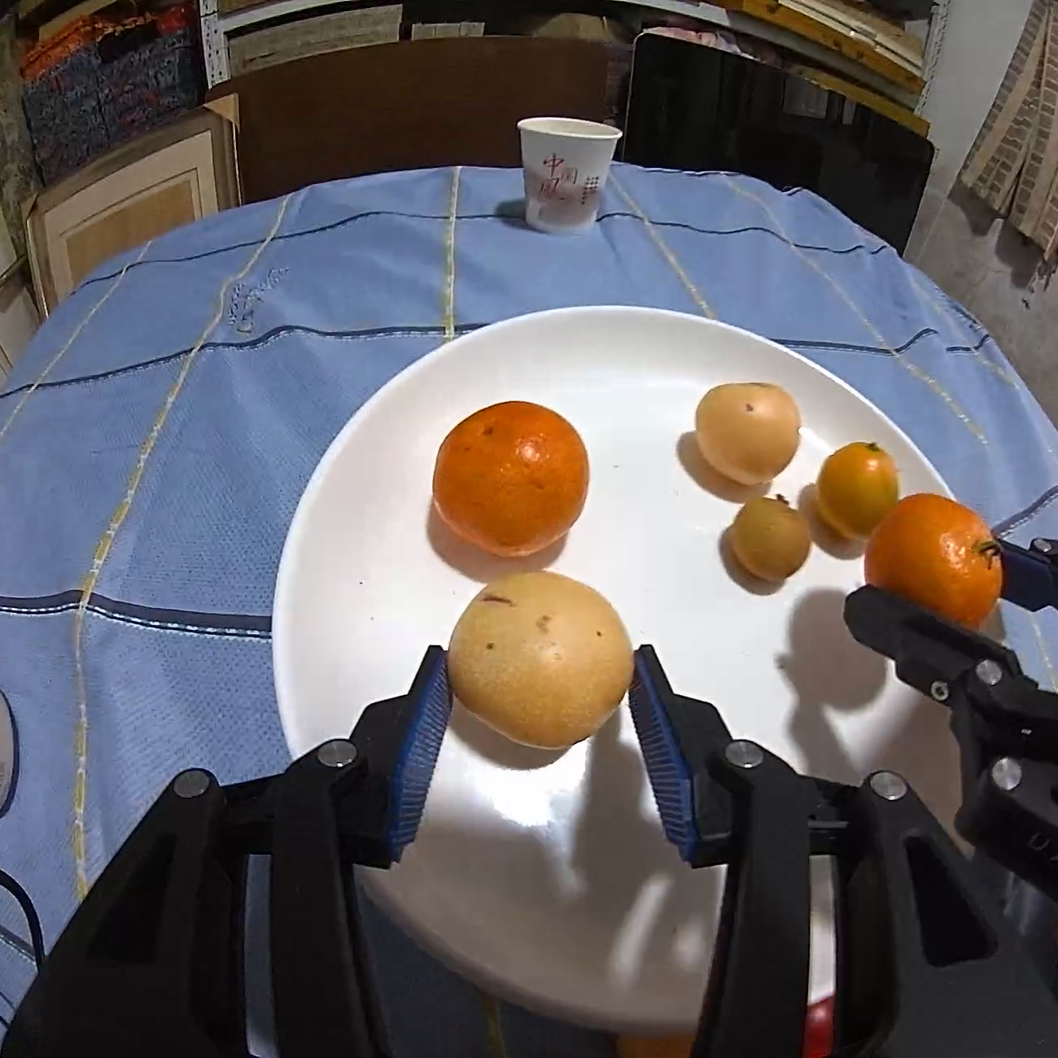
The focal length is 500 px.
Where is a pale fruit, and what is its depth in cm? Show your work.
Pixel: (541, 659)
Opposite edges: (462, 614), (620, 702)
Size in pixels = sqrt((620 - 462)^2 + (702 - 614)^2) = 181 px
Actual size ≈ 4.1 cm
Depth = focal length * actual size / size in pixels = 500 * 4.1 / 181 = 11.3 cm
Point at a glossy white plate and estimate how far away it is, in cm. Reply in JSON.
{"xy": [383, 521], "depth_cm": 15.3}
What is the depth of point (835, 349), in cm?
27.2
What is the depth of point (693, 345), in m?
0.204
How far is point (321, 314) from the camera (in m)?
0.245
